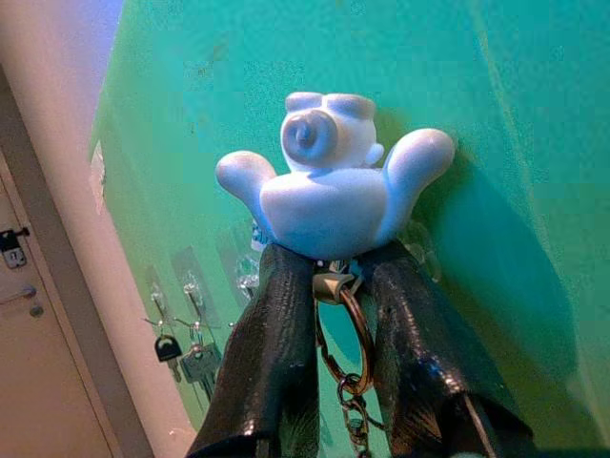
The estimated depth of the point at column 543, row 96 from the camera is seven centimetres.
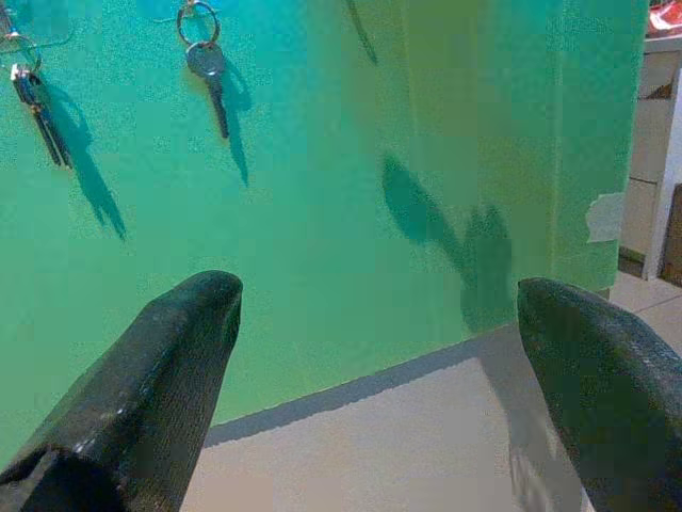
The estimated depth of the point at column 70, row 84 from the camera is twenty-four centimetres.
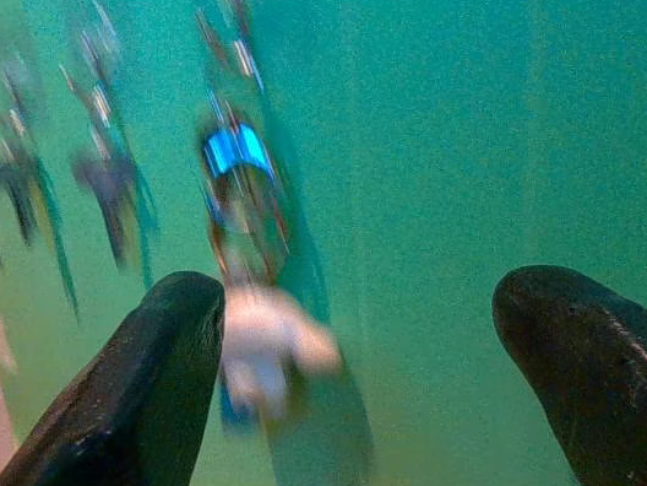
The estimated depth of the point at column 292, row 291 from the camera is sixteen centimetres.
